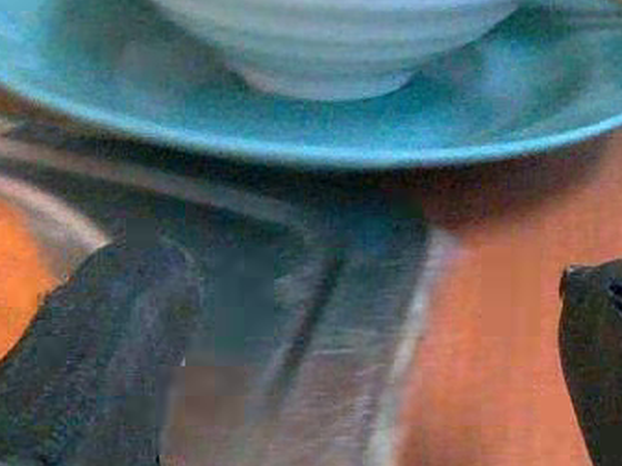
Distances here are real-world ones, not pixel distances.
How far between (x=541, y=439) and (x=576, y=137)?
69mm

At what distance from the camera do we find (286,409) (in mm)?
149

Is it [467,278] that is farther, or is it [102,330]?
[467,278]

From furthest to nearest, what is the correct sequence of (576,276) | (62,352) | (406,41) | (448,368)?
(406,41) > (448,368) > (576,276) > (62,352)

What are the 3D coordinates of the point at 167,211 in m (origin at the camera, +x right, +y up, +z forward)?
(-0.038, 0.005, 0.198)

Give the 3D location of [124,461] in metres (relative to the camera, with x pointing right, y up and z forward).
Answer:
(-0.018, -0.022, 0.073)

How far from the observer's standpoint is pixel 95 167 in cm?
21.2

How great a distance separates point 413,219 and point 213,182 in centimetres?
5.5

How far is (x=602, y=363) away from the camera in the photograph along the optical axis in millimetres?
90

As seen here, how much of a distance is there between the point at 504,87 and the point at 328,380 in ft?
0.457

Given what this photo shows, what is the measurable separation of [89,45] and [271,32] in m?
0.084

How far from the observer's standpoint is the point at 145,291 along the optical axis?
0.270 ft

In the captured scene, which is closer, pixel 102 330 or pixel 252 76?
pixel 102 330

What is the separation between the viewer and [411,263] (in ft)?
0.616

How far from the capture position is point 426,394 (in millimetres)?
160

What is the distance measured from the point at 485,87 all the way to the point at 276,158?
0.122 meters

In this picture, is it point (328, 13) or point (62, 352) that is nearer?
point (62, 352)

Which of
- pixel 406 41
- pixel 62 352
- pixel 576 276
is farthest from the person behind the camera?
pixel 406 41

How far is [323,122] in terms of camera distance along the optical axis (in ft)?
0.748

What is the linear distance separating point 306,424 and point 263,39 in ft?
0.342

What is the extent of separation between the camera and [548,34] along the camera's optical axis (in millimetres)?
265

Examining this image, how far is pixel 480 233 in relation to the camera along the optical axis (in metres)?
0.205

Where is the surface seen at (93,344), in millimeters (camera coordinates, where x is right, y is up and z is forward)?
(-21, -11, 71)
